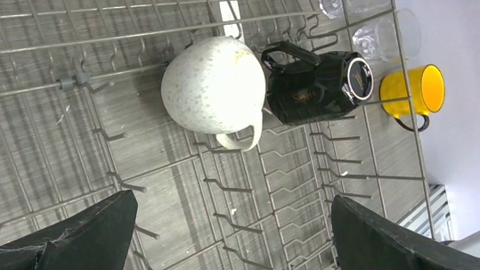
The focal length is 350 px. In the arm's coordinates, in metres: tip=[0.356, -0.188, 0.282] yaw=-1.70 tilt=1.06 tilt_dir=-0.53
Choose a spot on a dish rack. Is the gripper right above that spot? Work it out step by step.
Dish rack: at (62, 122)
Spot straight below the gripper: (92, 185)
Error right in the image ≈ -0.031 m
Error up in the image ≈ 0.063 m
Image right, in the arm's axes = (cos(yaw), sin(yaw)) = (cos(-1.70), sin(-1.70)) = (-0.129, -0.992)
Image up, in the arm's axes = (-sin(yaw), cos(yaw)) = (0.992, -0.129)
Move = error right × image right + error up × image up = -0.031 × (-0.129, -0.992) + 0.063 × (0.992, -0.129) = (0.066, 0.023) m
Goal = tip + move = (0.356, -0.188) + (0.066, 0.023) = (0.422, -0.165) m
Length of the move = √(0.066² + 0.023²) = 0.070 m
Lined up (within 0.02 m)? 0.070 ≥ 0.02, so no
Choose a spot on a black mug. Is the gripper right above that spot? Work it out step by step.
Black mug: at (315, 88)
Spot straight below the gripper: (92, 185)
Error right in the image ≈ 0.210 m
Error up in the image ≈ 0.110 m
Image right, in the arm's axes = (cos(yaw), sin(yaw)) = (cos(-1.70), sin(-1.70)) = (-0.129, -0.992)
Image up, in the arm's axes = (-sin(yaw), cos(yaw)) = (0.992, -0.129)
Move = error right × image right + error up × image up = 0.210 × (-0.129, -0.992) + 0.110 × (0.992, -0.129) = (0.082, -0.223) m
Goal = tip + move = (0.356, -0.188) + (0.082, -0.223) = (0.438, -0.411) m
Length of the move = √(0.082² + (-0.223)²) = 0.238 m
Lined up (within 0.02 m)? 0.238 ≥ 0.02, so no
